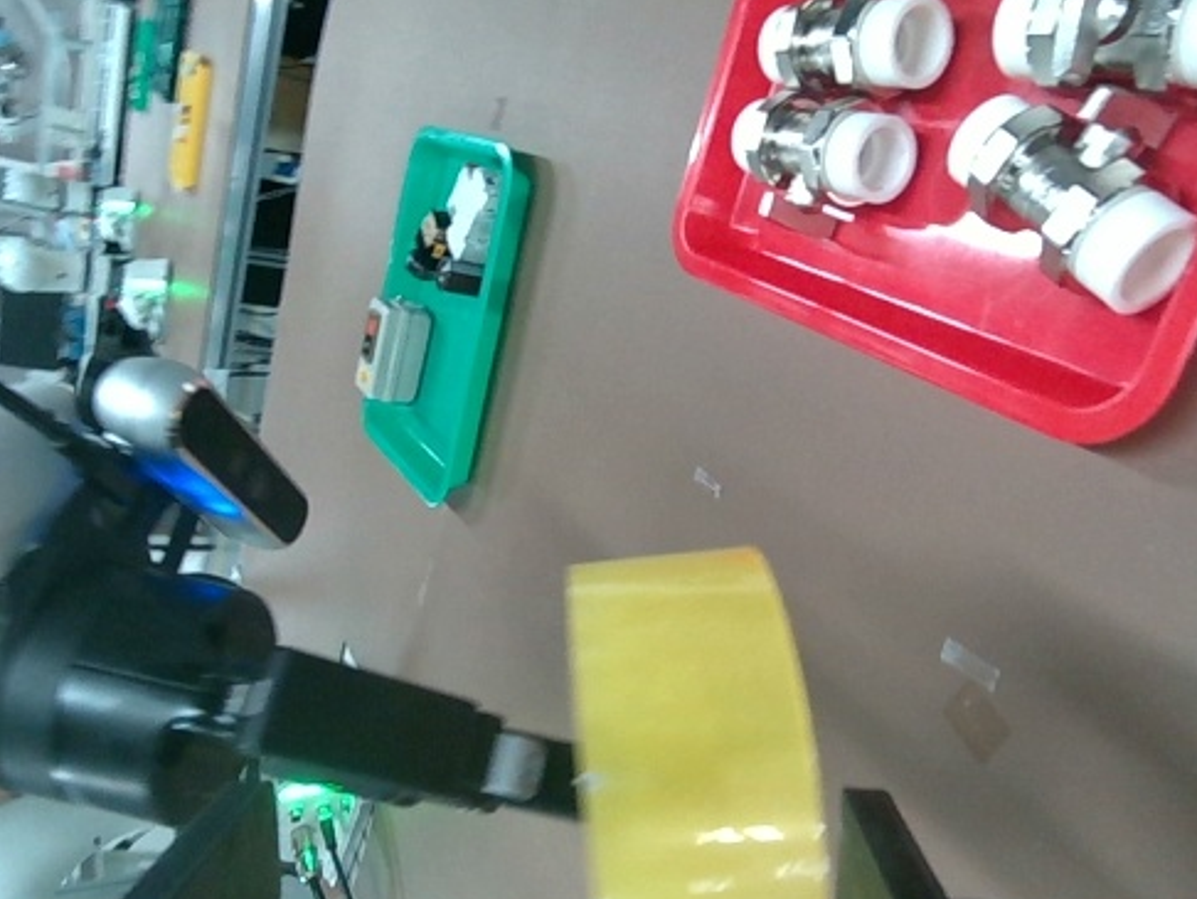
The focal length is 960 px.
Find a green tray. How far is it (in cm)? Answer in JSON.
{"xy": [424, 434], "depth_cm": 97.6}
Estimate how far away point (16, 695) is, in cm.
26.2
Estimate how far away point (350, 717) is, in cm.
27.0
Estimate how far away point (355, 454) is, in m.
1.171
